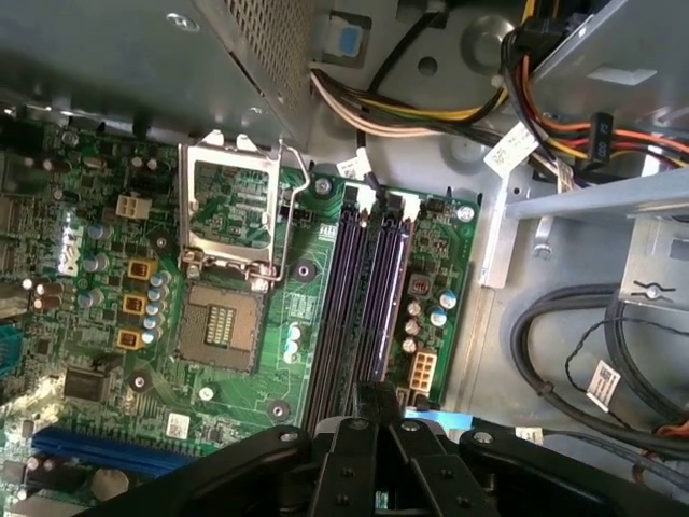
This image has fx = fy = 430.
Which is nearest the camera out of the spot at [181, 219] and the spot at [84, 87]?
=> The spot at [84, 87]
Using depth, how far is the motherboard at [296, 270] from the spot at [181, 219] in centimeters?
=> About 6.1 cm
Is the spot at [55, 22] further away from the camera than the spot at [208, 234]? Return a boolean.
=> False
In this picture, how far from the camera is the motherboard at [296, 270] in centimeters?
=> About 21.8 cm
